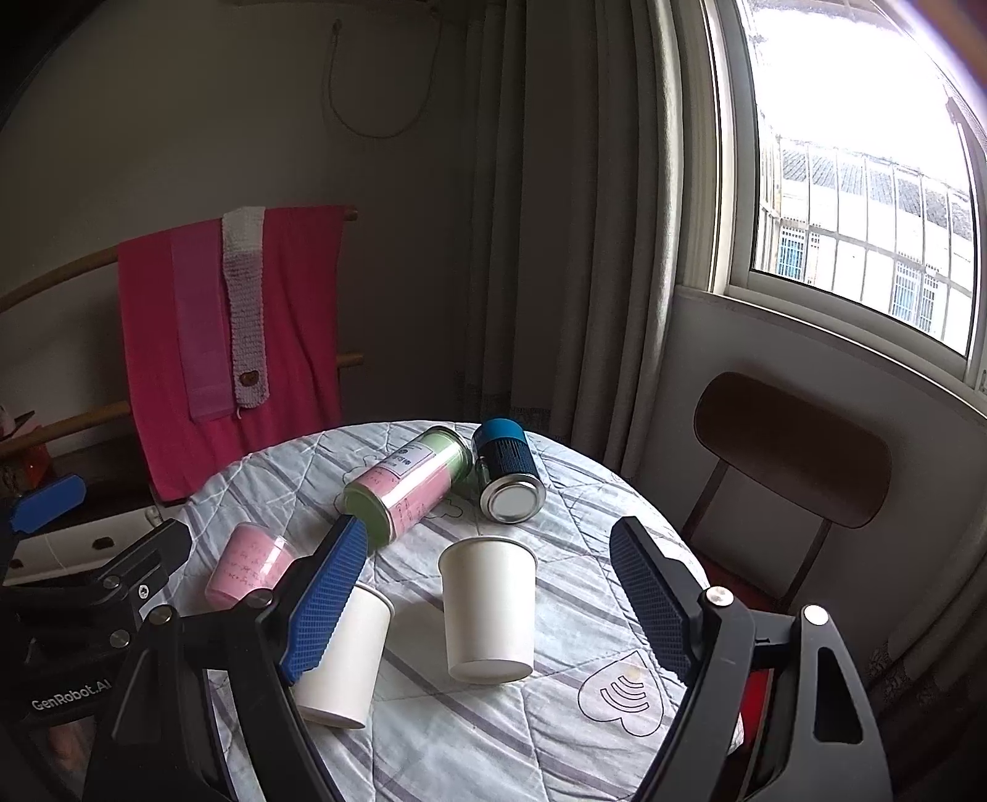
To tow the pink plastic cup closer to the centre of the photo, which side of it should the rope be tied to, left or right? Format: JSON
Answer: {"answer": "right"}
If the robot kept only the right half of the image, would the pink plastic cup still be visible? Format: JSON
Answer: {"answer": "no"}
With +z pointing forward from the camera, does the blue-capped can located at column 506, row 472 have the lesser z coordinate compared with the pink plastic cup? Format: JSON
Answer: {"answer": "no"}
